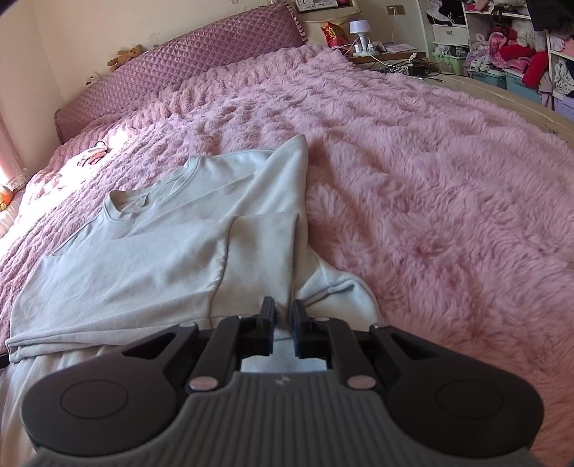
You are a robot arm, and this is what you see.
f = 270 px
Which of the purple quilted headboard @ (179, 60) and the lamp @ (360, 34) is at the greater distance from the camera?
Measured from the camera, the farther of the purple quilted headboard @ (179, 60) and the lamp @ (360, 34) is the purple quilted headboard.
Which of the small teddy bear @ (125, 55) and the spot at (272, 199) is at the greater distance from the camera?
Measured from the camera, the farther of the small teddy bear @ (125, 55) and the spot at (272, 199) is the small teddy bear @ (125, 55).
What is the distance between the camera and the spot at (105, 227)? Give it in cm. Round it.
The spot at (105, 227) lies at roughly 35 cm from the camera.
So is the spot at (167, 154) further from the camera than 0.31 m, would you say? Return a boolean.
True
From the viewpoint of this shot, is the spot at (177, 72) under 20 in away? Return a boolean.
False
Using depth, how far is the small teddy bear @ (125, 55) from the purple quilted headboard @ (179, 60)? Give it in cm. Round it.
The small teddy bear @ (125, 55) and the purple quilted headboard @ (179, 60) are 54 cm apart.
